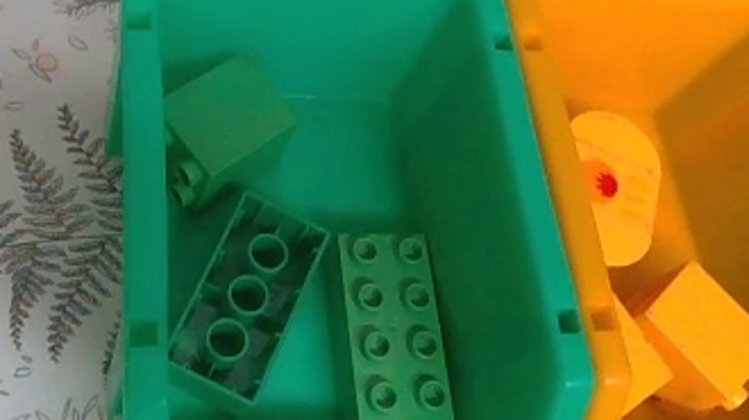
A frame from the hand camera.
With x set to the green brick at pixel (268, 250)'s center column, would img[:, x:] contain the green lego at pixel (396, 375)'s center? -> yes
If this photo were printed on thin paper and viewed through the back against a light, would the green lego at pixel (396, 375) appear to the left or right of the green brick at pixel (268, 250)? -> left
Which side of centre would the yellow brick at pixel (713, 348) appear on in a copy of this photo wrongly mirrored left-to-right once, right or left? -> left
